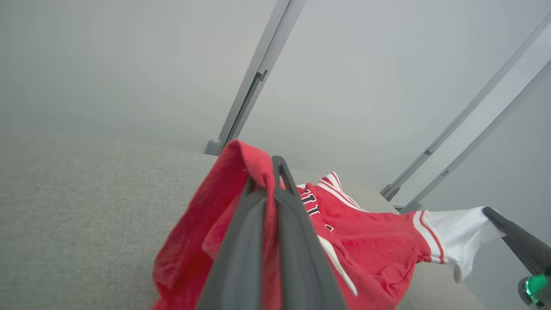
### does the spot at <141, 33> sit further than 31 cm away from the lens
yes

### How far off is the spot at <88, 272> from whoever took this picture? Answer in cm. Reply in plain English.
The spot at <88, 272> is at a depth of 16.8 cm.

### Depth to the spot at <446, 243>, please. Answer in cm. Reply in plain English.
The spot at <446, 243> has a depth from the camera of 24.9 cm.

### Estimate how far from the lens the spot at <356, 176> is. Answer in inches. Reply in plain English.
The depth of the spot at <356, 176> is 41.6 in.

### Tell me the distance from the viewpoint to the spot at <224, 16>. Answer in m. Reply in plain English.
The spot at <224, 16> has a depth from the camera of 0.485 m.

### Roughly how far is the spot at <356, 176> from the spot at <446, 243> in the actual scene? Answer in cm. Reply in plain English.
The estimated distance from the spot at <446, 243> to the spot at <356, 176> is 83.4 cm.

